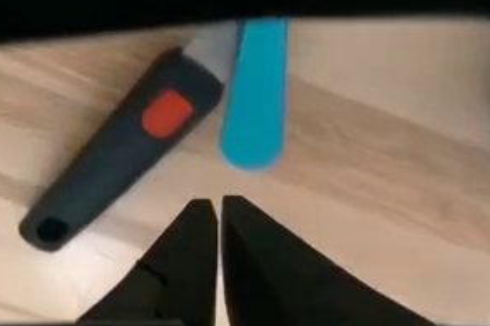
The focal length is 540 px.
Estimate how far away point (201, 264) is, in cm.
7.5
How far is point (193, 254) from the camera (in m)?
0.08
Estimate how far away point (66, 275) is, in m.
0.28
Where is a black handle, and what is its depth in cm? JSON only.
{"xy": [174, 96], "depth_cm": 18.7}
